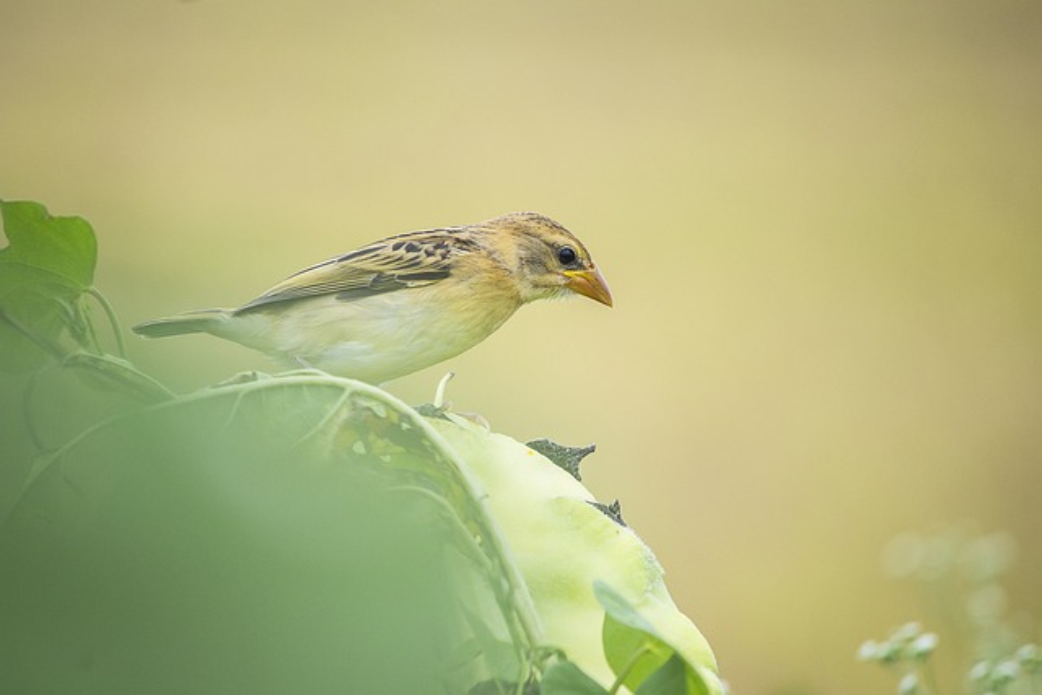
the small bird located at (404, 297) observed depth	56.2 cm.
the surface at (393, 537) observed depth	27.8 cm.
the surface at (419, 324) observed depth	55.9 cm.
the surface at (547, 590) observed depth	31.6 cm.
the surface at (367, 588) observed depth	27.3 cm.
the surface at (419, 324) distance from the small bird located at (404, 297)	0.9 cm.
